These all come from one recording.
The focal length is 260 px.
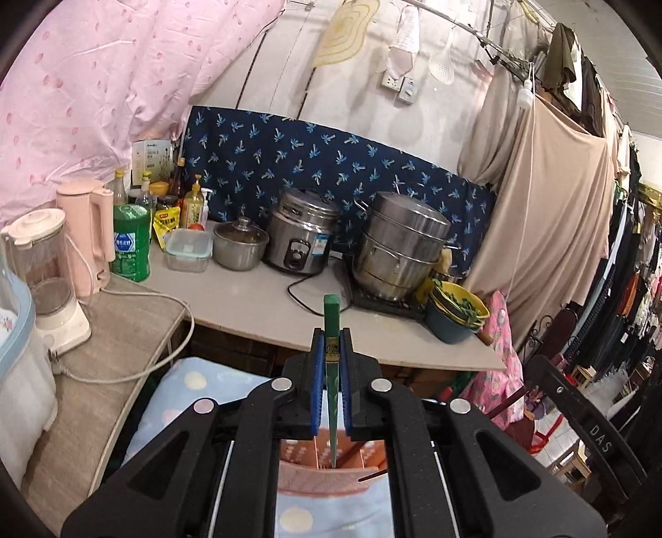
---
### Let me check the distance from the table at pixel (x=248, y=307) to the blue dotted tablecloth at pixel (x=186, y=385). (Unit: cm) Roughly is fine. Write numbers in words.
Twenty-eight centimetres.

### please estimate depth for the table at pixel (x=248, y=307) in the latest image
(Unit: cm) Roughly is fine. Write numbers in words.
Sixty-four centimetres.

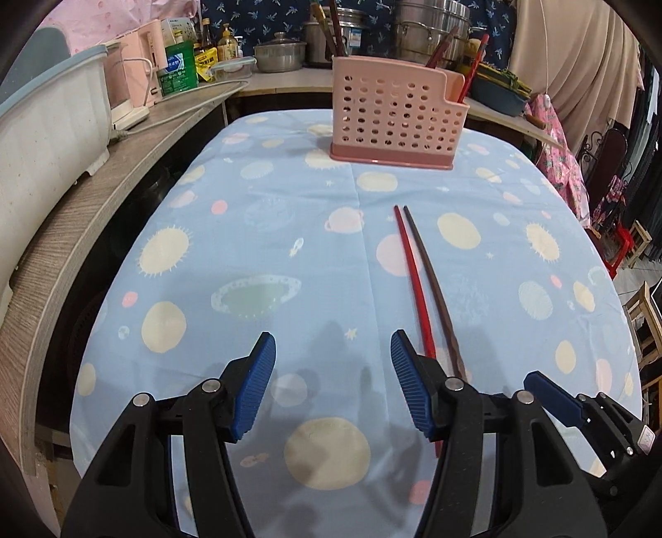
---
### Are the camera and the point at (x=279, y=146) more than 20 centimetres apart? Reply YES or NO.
YES.

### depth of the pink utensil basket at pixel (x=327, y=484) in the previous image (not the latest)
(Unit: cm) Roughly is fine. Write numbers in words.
Twenty-six centimetres.

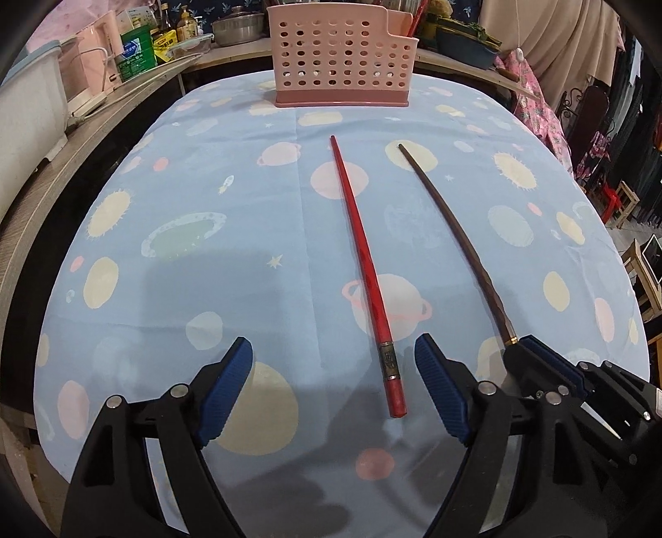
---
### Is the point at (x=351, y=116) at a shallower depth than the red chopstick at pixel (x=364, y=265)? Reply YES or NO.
NO.

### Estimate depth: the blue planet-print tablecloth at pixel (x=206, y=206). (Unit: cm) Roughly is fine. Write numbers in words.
Eighteen centimetres.

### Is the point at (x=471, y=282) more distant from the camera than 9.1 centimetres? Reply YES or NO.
YES.

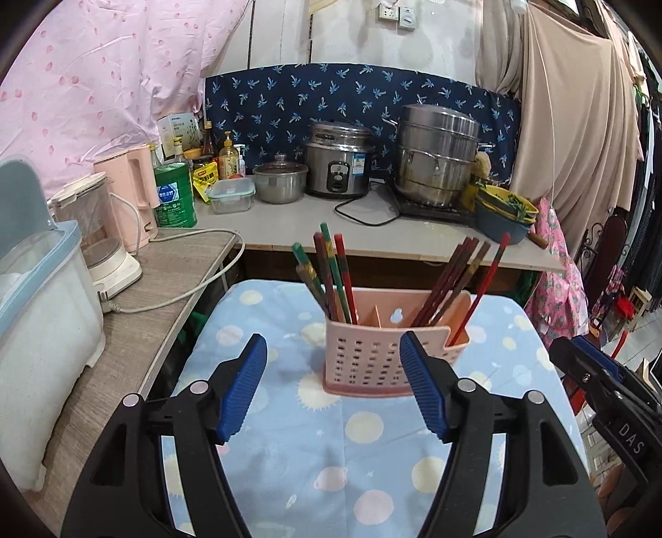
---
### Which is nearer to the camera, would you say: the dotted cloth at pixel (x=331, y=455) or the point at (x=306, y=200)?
The dotted cloth at pixel (x=331, y=455).

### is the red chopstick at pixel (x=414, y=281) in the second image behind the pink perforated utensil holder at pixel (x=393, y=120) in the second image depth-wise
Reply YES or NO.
NO.

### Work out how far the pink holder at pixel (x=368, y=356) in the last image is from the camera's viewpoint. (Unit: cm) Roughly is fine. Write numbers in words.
Twenty-eight centimetres.

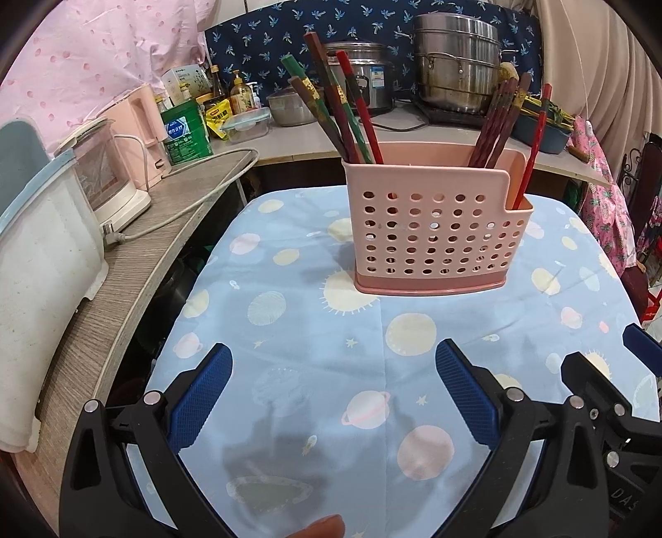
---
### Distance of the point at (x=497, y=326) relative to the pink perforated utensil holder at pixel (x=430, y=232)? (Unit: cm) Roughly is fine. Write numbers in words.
Thirteen centimetres.

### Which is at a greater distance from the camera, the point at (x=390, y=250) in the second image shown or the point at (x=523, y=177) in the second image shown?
The point at (x=523, y=177) in the second image shown.

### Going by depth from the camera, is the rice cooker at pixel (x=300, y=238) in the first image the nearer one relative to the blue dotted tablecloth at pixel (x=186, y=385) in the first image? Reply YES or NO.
NO.

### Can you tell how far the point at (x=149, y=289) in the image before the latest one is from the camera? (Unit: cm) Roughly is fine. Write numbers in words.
Thirty-nine centimetres.

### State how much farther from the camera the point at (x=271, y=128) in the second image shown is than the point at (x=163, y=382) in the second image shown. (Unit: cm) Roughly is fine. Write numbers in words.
Twenty-six centimetres.

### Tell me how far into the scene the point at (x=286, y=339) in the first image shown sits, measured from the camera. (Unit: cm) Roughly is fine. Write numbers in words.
Fifty-nine centimetres.

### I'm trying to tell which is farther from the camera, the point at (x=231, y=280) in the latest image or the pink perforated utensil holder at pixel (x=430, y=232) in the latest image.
The point at (x=231, y=280) in the latest image.

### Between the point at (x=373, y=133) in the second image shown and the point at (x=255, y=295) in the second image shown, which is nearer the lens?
The point at (x=255, y=295) in the second image shown.

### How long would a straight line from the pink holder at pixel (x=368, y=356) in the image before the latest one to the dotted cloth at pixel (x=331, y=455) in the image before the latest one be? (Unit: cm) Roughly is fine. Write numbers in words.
Fourteen centimetres.

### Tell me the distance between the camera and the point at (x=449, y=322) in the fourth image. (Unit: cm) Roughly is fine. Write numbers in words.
Thirty-three centimetres.

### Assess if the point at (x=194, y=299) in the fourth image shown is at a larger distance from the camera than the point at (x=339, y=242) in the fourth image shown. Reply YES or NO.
YES.

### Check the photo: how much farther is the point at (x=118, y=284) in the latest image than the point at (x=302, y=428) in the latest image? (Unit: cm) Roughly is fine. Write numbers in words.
Six centimetres.

